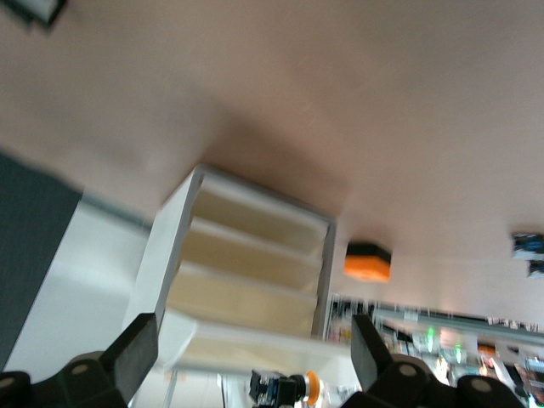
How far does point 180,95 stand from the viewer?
0.363 m

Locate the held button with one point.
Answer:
(293,389)

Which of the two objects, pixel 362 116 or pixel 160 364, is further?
pixel 160 364

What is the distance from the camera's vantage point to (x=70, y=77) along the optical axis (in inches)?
14.83

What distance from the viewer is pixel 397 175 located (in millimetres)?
420

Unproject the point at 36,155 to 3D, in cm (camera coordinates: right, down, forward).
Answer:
(-47.3, -10.3, 65.0)

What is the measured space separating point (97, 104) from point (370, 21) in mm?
350

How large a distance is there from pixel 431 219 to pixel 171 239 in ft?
1.326

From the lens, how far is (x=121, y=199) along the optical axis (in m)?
0.810

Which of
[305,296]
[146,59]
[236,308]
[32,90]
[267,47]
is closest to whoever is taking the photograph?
[267,47]

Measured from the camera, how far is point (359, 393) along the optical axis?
0.286 feet

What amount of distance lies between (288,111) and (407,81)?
12.1 centimetres

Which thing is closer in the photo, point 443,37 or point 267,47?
point 443,37

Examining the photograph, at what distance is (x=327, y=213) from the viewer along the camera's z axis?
0.600 m

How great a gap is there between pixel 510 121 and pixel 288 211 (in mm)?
350

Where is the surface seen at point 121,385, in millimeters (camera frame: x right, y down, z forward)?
(-55, 64, 118)

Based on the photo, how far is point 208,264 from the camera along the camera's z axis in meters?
0.509

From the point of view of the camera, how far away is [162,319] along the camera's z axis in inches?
17.43
